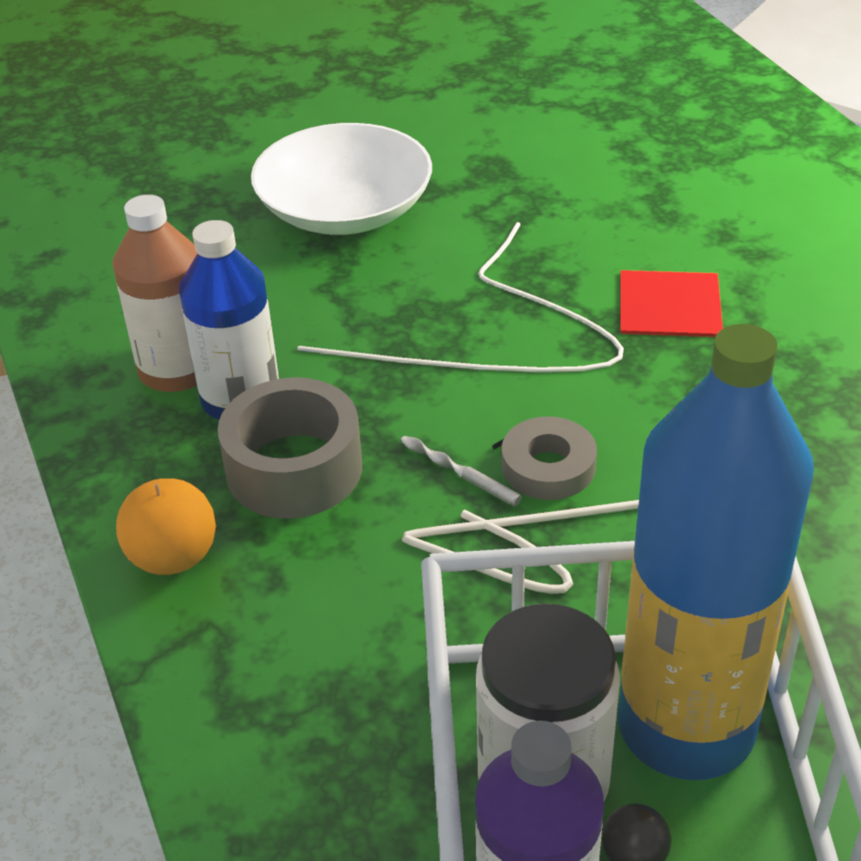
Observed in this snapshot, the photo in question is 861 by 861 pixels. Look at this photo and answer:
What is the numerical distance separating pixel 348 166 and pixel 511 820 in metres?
0.812

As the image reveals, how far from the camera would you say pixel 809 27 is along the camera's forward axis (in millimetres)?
2074

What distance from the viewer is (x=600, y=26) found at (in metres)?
1.583

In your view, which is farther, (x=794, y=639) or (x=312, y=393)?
(x=312, y=393)

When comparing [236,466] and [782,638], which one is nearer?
[782,638]

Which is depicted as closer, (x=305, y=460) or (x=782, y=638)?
(x=782, y=638)

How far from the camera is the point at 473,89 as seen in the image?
4.881 feet

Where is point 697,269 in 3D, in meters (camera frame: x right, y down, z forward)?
(0.239, -0.144, 1.238)

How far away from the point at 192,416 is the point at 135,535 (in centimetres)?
18.4

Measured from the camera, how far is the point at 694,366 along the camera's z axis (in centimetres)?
114.1

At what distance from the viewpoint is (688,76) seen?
58.76 inches

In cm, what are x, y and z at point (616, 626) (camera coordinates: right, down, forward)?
(12.7, 13.3, 94.4)

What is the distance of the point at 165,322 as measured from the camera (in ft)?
3.578

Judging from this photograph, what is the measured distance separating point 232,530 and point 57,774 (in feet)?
2.688

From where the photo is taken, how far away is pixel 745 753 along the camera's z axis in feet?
2.811

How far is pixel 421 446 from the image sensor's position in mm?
1068

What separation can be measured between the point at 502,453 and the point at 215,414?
23.7 cm
